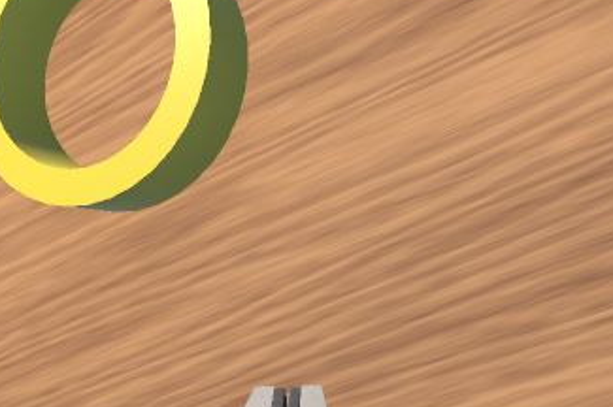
Compared with the fingertips, the roll of tape at (33, 27) sits off to the side by 102 millimeters to the left.
Using the gripper's own axes, the move from the fingertips to the spot at pixel (180, 210) is 44 millimeters to the left, 3 millimeters up and 101 millimeters forward.
The axial distance from the jaws to the roll of tape at (33, 27) is 137 millimeters.
The off-center distance of the spot at pixel (261, 319) from the gripper centerline is 15 millimeters to the left.
In the gripper's forward direction, the gap from the tips to the spot at pixel (387, 142) measures 85 millimeters.
The spot at pixel (387, 142) is positioned to the gripper's right.
The fingertips would come level with the spot at pixel (261, 319) after a forward move of 76 millimeters.
From the hand camera's perspective, the roll of tape at (33, 27) is offset from the gripper centerline by 61 millimeters up.
